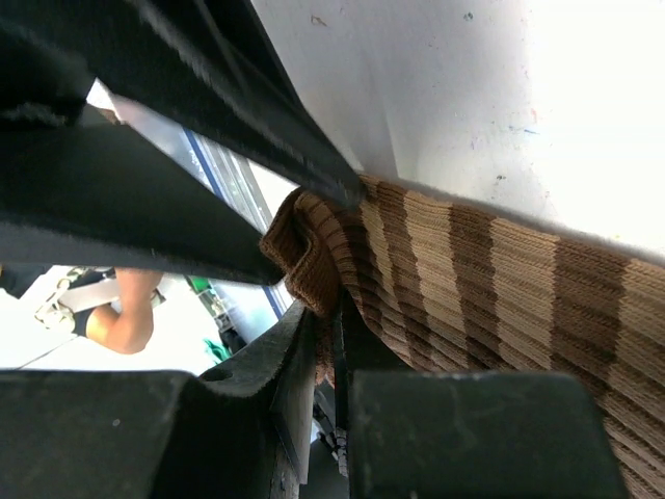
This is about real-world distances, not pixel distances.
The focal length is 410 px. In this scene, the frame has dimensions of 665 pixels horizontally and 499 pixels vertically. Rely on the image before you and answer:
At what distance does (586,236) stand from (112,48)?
83 mm

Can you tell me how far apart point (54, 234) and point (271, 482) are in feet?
0.212

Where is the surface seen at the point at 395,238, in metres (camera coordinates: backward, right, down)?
(-0.116, 0.015, -0.003)

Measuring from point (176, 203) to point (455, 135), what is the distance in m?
0.075

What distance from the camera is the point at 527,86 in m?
0.066

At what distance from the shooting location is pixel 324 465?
32.3 centimetres

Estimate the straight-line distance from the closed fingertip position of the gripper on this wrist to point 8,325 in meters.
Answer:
1.389

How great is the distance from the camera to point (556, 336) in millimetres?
84

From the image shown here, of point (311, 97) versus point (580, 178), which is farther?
point (311, 97)

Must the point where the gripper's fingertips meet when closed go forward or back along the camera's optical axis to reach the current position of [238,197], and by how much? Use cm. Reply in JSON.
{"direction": "forward", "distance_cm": 10.6}

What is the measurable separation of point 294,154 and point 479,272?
0.050 metres

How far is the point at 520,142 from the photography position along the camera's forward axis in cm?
7.2

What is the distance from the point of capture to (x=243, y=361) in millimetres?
84

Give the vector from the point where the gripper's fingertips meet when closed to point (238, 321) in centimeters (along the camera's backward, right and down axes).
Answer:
(-51.6, -16.2, 10.2)

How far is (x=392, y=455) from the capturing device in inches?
1.19

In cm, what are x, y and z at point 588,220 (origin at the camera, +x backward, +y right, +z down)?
(-6.8, 4.2, -0.4)

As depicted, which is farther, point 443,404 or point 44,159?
point 44,159

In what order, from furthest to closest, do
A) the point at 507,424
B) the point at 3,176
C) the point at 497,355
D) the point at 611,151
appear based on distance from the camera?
the point at 497,355
the point at 3,176
the point at 611,151
the point at 507,424

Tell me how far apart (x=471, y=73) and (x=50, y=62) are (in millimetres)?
100

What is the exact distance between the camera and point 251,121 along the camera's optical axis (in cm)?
7.8

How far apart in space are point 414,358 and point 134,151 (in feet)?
0.360

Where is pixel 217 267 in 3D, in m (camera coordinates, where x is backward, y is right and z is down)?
(-0.106, -0.032, 0.005)

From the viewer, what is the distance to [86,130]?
10.7cm

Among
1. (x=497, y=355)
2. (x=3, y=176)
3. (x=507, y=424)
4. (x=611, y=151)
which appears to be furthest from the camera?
(x=497, y=355)

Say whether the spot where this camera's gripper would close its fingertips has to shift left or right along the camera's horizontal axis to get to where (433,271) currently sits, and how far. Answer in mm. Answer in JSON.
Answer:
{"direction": "right", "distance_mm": 30}

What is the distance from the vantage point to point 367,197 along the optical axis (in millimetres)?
116
